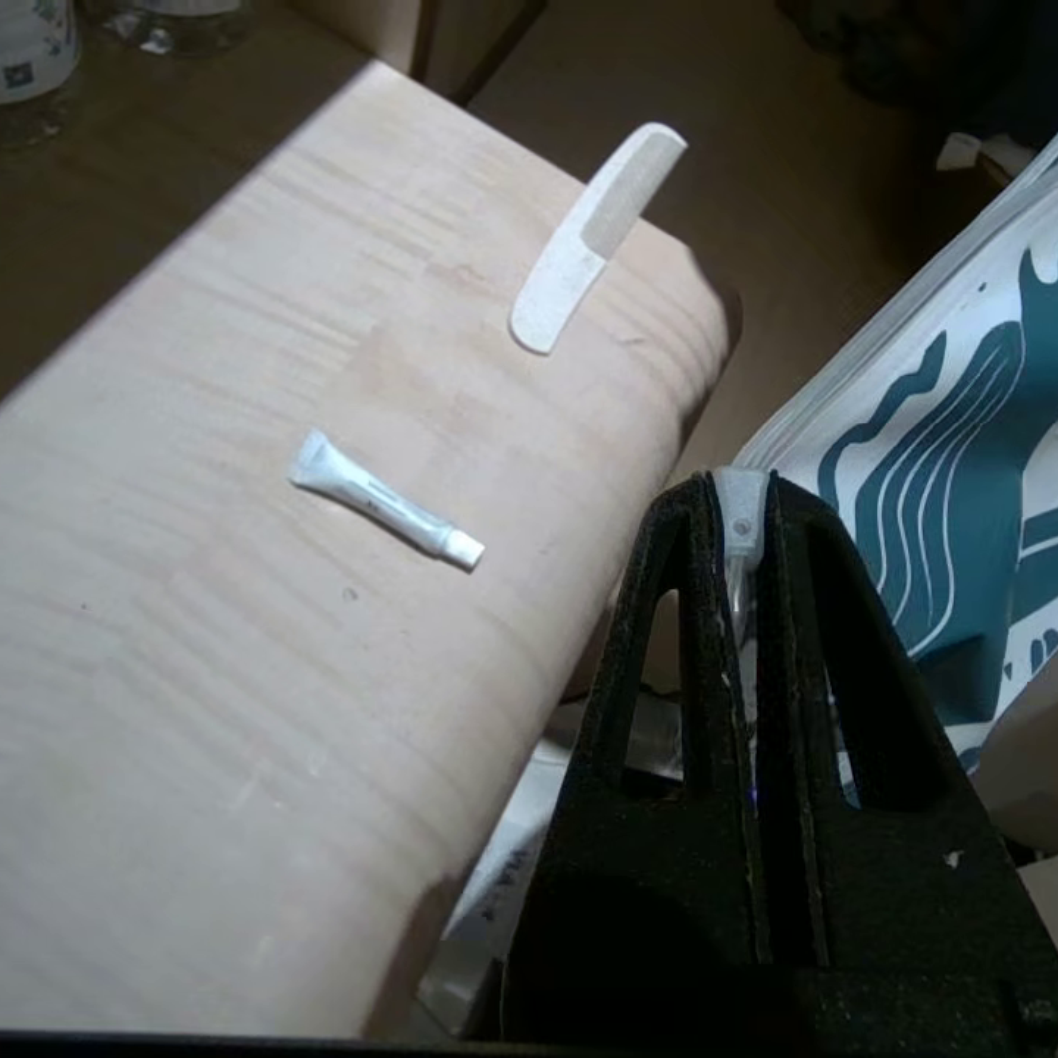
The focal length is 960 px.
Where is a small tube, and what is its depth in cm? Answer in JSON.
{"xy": [384, 501], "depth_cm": 32.8}
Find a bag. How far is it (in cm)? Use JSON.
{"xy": [1032, 397], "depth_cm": 18.0}
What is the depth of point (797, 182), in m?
1.707
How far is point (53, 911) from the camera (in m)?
0.255
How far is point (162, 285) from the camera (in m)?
0.346
